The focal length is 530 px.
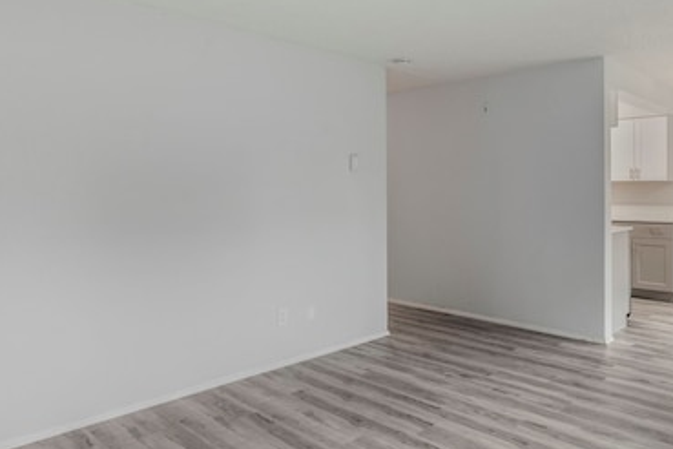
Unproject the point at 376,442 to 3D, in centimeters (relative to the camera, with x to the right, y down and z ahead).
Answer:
(23, 113, 287)

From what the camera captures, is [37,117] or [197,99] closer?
[37,117]

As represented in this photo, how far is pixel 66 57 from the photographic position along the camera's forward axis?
3.18m

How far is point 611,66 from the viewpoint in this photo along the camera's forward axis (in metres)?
4.21

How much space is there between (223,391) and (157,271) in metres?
0.91

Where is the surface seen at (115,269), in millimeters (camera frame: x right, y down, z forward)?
(-1239, 246, 3399)

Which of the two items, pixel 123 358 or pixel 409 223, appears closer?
pixel 123 358

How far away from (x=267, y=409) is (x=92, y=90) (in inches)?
83.0

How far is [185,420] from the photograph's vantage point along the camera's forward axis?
11.0ft

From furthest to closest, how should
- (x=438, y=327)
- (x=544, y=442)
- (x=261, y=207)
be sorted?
(x=438, y=327), (x=261, y=207), (x=544, y=442)

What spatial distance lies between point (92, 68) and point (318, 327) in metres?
2.40

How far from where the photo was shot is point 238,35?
3822mm

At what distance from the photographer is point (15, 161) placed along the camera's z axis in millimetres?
3055

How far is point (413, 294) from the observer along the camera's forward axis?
6000 millimetres

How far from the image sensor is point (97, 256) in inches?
131

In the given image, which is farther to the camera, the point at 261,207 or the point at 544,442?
the point at 261,207

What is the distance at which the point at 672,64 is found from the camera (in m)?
4.24

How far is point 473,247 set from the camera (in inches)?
208

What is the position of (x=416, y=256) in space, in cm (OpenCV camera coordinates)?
(92, 35, 591)

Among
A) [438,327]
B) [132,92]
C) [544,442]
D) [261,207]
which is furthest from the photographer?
[438,327]

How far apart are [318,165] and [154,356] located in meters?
1.76

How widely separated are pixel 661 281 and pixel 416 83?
11.9ft

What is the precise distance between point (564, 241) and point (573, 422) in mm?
1975
